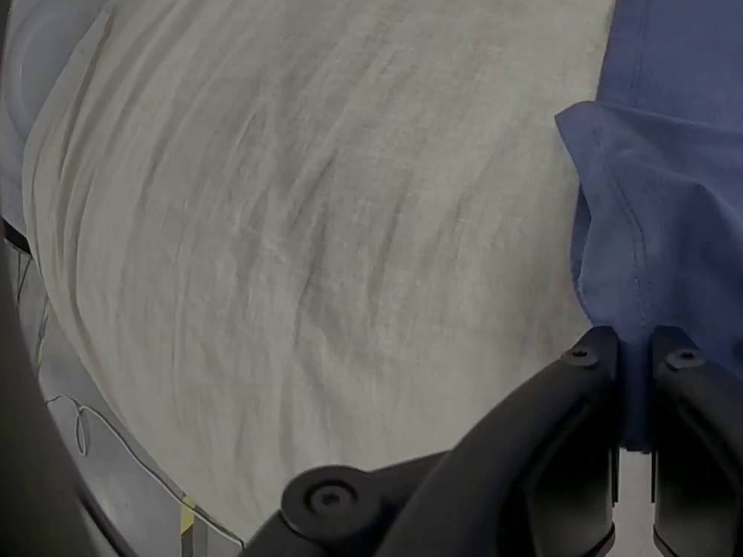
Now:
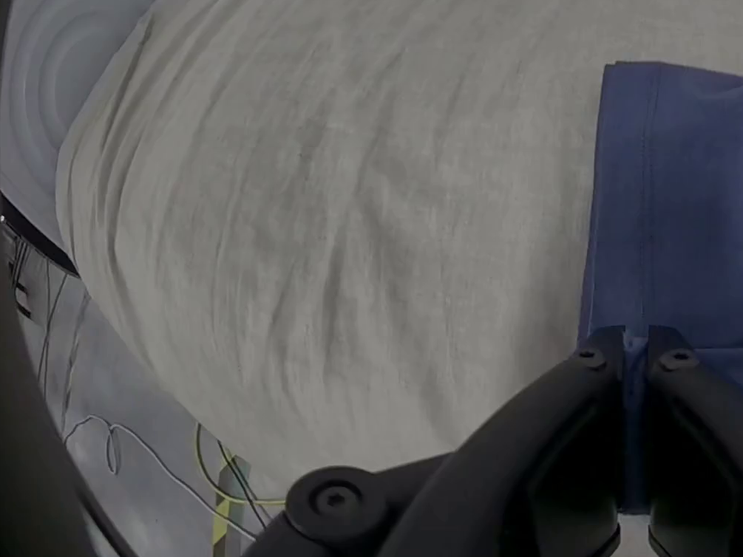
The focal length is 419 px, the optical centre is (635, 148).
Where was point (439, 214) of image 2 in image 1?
[372, 381]
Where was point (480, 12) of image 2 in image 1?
[417, 109]
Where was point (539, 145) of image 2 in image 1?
[469, 317]
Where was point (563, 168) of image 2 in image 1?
[493, 350]
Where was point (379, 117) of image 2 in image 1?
[309, 244]
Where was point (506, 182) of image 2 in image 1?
[436, 357]
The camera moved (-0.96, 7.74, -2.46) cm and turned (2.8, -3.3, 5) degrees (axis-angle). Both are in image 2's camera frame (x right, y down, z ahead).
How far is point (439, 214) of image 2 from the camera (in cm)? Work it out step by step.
In image 1: (372, 381)
Lens distortion: too large to triangulate
Estimated depth ≈ 14.8 cm
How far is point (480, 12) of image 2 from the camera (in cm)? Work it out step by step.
In image 1: (417, 109)
Lens distortion: too large to triangulate
Estimated depth ≈ 22.3 cm
